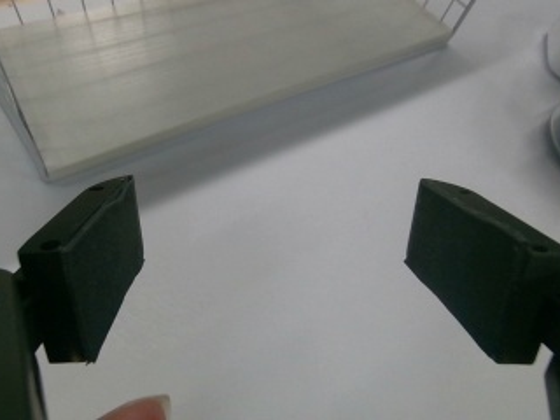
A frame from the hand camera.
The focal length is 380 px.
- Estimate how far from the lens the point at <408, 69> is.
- 371 mm
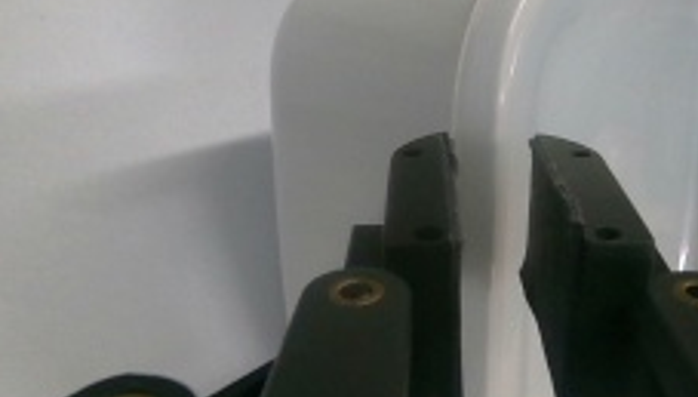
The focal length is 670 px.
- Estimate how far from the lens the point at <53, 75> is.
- 163 mm
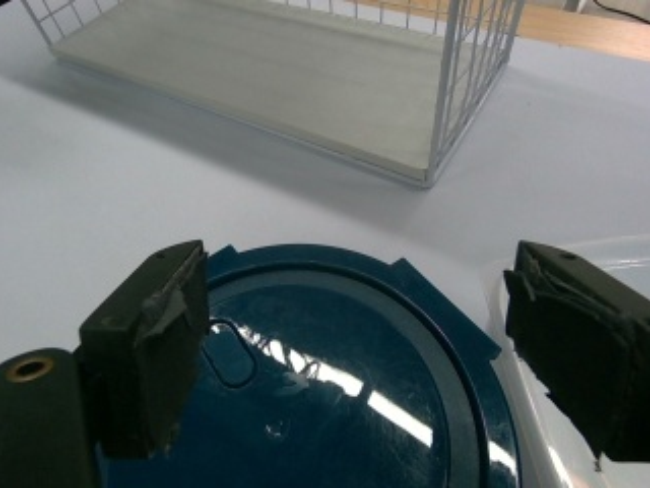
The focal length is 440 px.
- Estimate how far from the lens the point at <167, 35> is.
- 412 mm
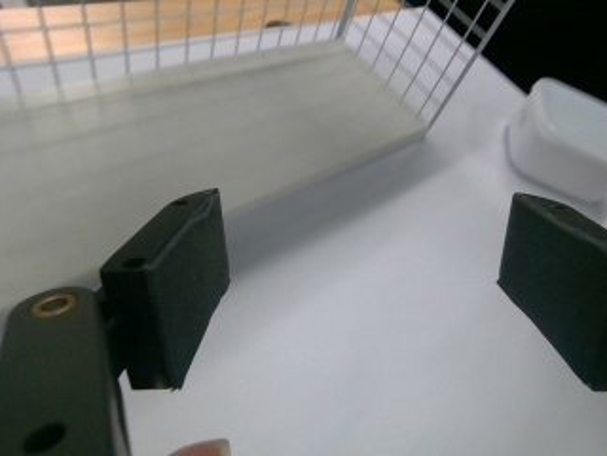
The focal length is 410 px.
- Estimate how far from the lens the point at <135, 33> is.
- 393 mm
